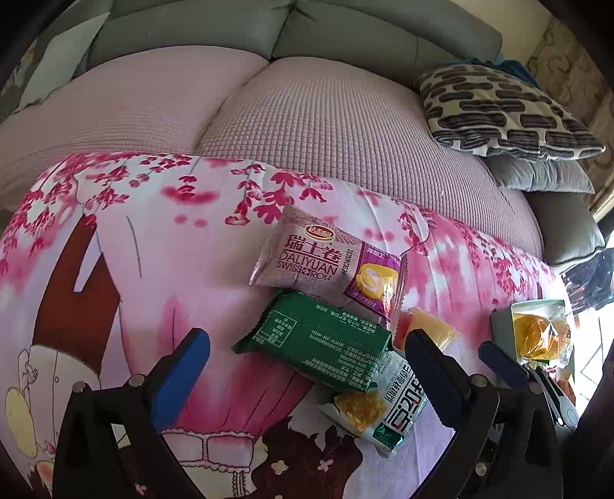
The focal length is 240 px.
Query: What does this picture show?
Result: A black gripper with blue pads reaches towards several snack packets lying on a pink and white patterned cloth, with a cushioned sofa behind.
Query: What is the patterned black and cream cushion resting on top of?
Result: It is resting on a plain grey cushion.
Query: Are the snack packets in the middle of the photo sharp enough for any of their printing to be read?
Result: Yes, some of it
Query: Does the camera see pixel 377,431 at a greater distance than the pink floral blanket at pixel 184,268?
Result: No.
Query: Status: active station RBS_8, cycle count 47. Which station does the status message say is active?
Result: RBS_8
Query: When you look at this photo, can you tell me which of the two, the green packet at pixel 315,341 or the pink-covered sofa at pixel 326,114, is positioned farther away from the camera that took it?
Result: Depth comparison of the green packet at pixel 315,341 and the pink-covered sofa at pixel 326,114: the farther is the pink-covered sofa.
